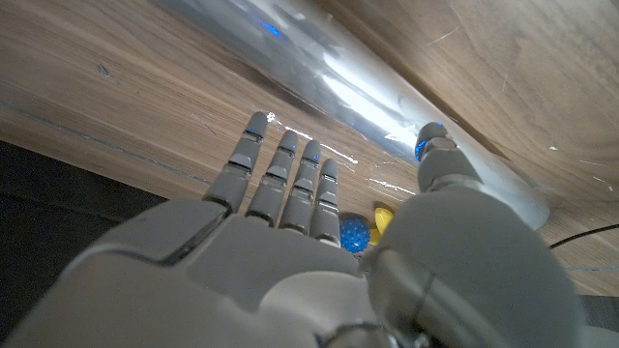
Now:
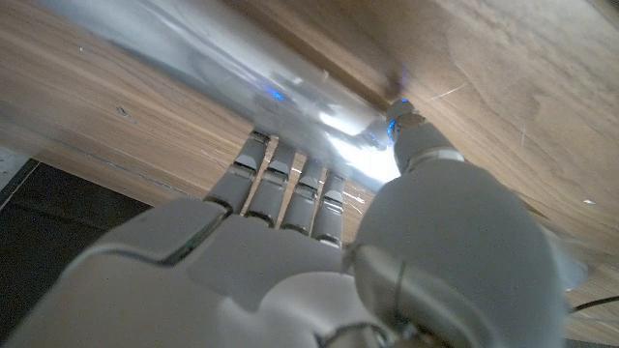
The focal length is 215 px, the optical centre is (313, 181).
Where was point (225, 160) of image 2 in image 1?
[218, 125]
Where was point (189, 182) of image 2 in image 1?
[176, 154]
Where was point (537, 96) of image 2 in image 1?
[518, 39]
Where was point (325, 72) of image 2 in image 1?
[329, 14]
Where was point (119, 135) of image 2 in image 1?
[98, 101]
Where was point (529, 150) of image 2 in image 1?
[508, 97]
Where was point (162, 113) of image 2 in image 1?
[149, 71]
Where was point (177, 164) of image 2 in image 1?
[164, 133]
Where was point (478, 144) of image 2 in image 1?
[465, 93]
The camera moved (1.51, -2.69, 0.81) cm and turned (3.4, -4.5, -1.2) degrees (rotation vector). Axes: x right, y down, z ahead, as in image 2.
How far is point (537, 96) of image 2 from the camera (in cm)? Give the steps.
Same point in image 1: (518, 39)
Lens distortion: small, but non-square pixels can throw off triangulation
Estimated depth ≈ 11.8 cm
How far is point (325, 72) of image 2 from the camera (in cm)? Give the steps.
Same point in image 1: (329, 14)
Lens distortion: small, but non-square pixels can throw off triangulation
Estimated depth ≈ 12.8 cm
